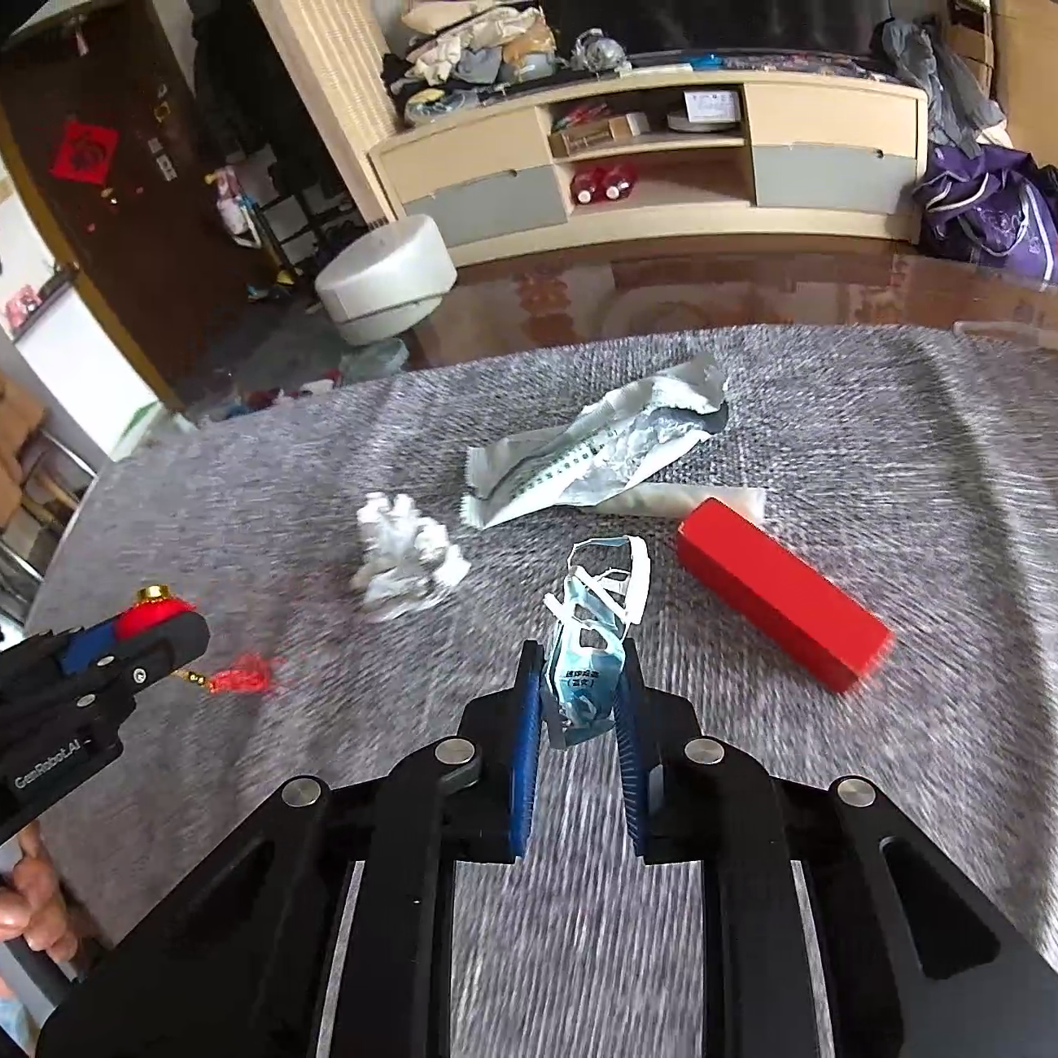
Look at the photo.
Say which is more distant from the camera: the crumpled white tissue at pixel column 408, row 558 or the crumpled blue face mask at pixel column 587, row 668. the crumpled white tissue
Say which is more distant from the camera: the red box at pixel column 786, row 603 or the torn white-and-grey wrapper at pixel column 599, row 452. the torn white-and-grey wrapper
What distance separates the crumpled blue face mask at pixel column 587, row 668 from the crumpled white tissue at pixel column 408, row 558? 94 mm
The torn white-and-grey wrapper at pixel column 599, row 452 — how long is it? 126 mm
